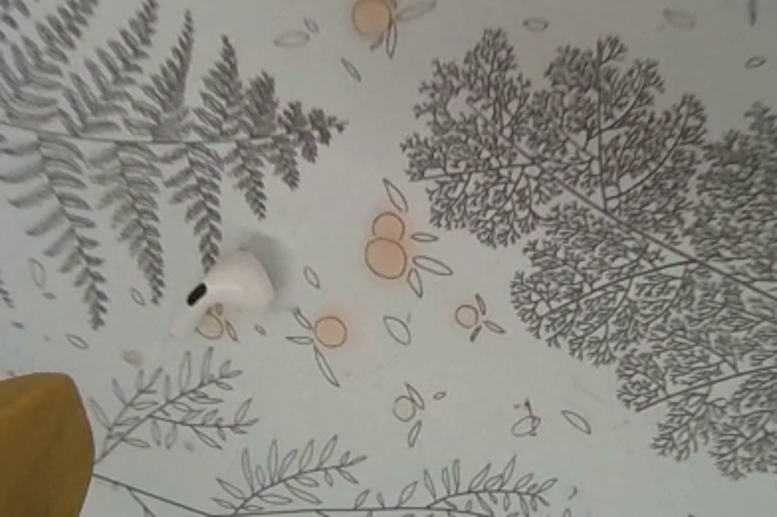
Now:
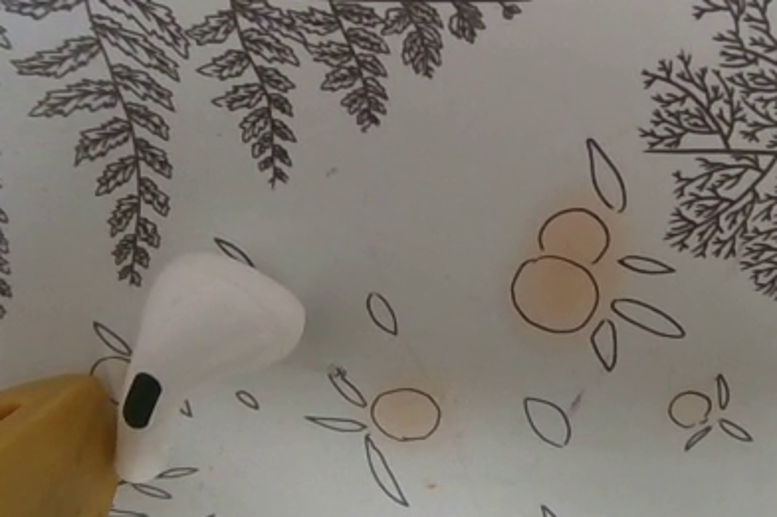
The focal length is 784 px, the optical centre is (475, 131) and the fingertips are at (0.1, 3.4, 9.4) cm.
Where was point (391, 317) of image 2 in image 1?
[315, 278]
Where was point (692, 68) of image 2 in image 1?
[421, 139]
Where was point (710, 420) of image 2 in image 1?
[479, 322]
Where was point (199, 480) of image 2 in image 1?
[243, 378]
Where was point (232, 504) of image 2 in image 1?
[259, 391]
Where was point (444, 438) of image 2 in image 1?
[350, 344]
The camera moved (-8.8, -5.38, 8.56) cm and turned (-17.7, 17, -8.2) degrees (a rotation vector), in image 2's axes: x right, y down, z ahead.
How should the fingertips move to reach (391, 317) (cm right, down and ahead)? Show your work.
In image 1: (315, 278)
Lens distortion: small
Corrected for the turn = (315, 278) rotated by (17.7, -17, 8.2) degrees = (45, -10)
Disparity in x = 45 - 391 = -346 px
Pixels from centre = 45 - 475 = -430 px
Depth = (focal length × move right - pixels from centre × move ahead) / disparity = (784 × (-8.8) - (-430) × 8.56) / (-346) = (-6899.2 - (-3680.8)) / (-346) = -3218.4 / (-346) = 9.3 cm
Right of the camera = (x - centre x) × depth / focal length = (391 - 475) × 9.3 / 784 = -1.0 cm
Down from the camera = (y - centre y) × depth / focal length = (317 - 131) × 9.3 / 784 = 2.2 cm
Offset = (right, down, depth) - fingertips = (-1.0, 2.2, 9.3) - (0.1, 3.4, 9.4) = (-1.1, -1.2, -0.1) cm
Between the fingers? maybe
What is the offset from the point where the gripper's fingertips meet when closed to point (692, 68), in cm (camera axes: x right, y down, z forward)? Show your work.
In image 1: (421, 139)
Lens distortion: small
Corrected for the turn = (421, 139) rotated by (17.7, -17, 8.2) degrees = (183, -147)
Disparity in x = 183 - 692 = -509 px
Pixels from centre = 183 - 475 = -292 px
Depth = (focal length × move right - pixels from centre × move ahead) / disparity = (784 × (-8.8) - (-292) × 8.56) / (-509) = (-6899.2 - (-2499.52)) / (-509) = -4399.68 / (-509) = 8.6 cm
Right of the camera = (x - centre x) × depth / focal length = (692 - 475) × 8.6 / 784 = 2.4 cm
Down from the camera = (y - centre y) × depth / focal length = (68 - 131) × 8.6 / 784 = -0.7 cm
Offset = (right, down, depth) - fingertips = (2.4, -0.7, 8.6) - (0.1, 3.4, 9.4) = (2.3, -4.1, -0.8) cm
Between the fingers? no
